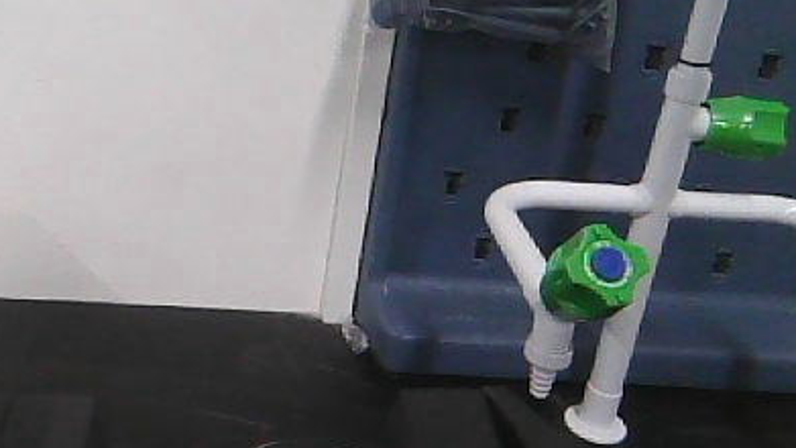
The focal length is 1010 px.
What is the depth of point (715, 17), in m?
0.622
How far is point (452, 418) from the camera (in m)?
0.108
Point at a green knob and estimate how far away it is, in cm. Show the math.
Pixel: (595, 267)
Opposite edges: (565, 318), (618, 236)
Span in pixels = √((618 - 565)² + (318 - 236)²) = 98 px
Physical span ≈ 4.9 cm
Distance = focal length · physical span / span in pixels = 1010 · 4.9 / 98 = 50.5 cm
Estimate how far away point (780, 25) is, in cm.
76.5
